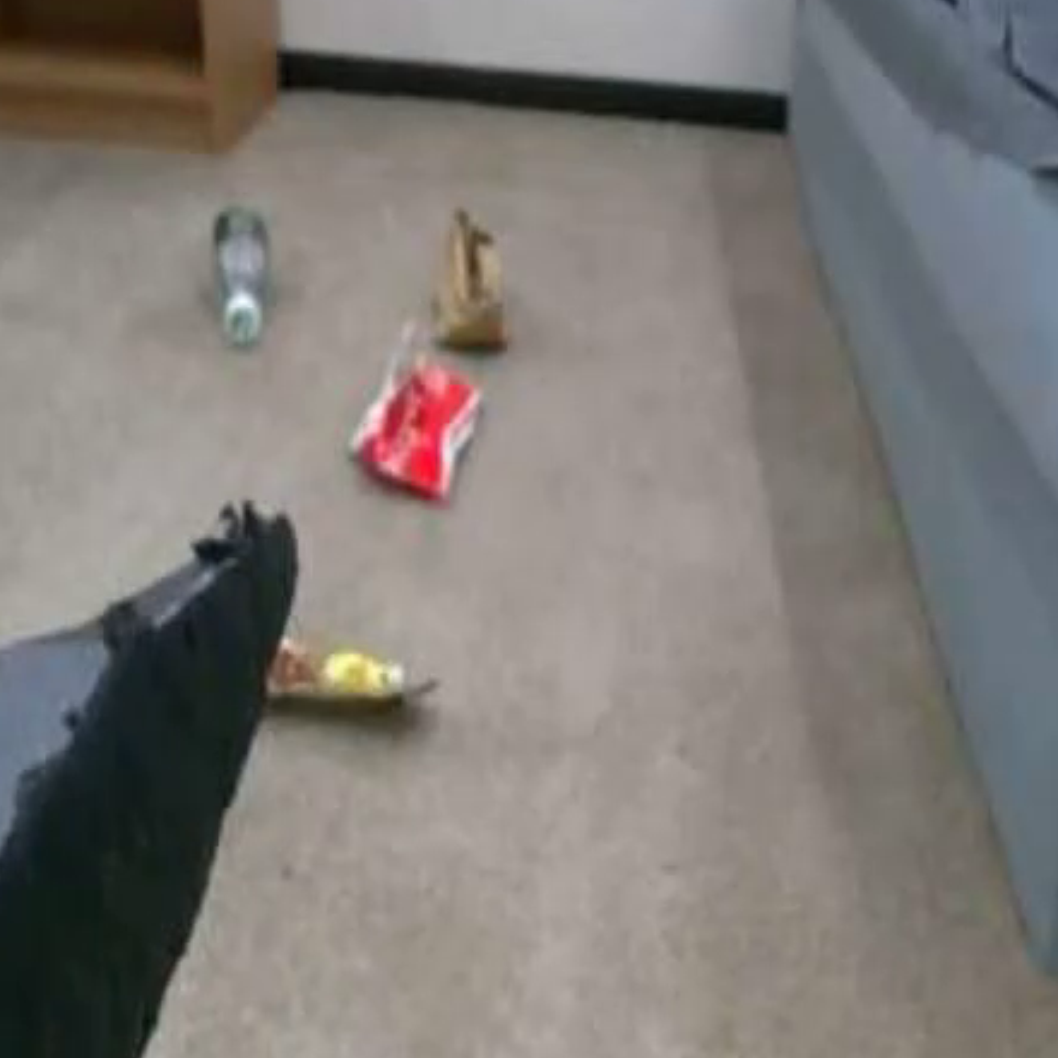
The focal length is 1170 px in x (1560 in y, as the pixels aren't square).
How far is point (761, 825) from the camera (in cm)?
71.8
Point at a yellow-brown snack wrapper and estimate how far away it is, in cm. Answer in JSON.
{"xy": [337, 672], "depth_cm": 76.1}
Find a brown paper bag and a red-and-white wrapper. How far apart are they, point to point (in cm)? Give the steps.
Brown paper bag: pixel (470, 284), depth: about 121.6 cm
Red-and-white wrapper: pixel (417, 424), depth: about 102.3 cm
Offset in the image plane: about 12.6 cm
Depth offset = 121.6 - 102.3 = 19.3 cm
Straight-line distance = sqrt(offset in the image plane^2 + depth offset^2) = sqrt(12.6^2 + 19.3^2) = 23.0 cm
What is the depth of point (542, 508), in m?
0.977
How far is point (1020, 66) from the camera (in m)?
0.759
